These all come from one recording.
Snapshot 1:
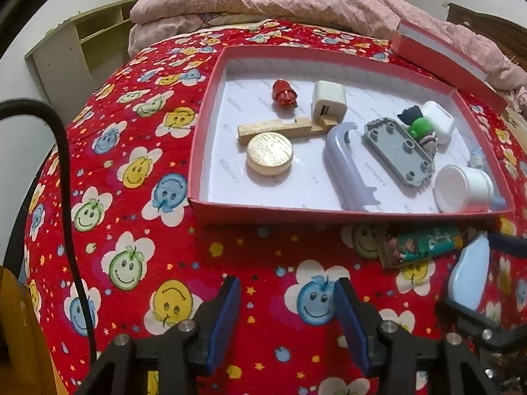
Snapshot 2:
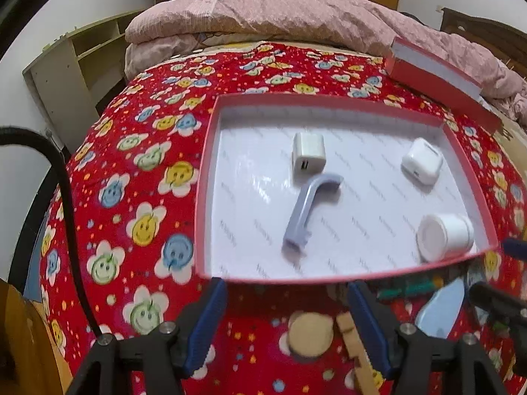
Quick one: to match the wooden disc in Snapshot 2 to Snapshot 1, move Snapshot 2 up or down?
Up.
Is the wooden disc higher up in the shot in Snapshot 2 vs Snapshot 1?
No.
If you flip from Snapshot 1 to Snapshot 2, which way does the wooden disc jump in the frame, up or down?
Down.
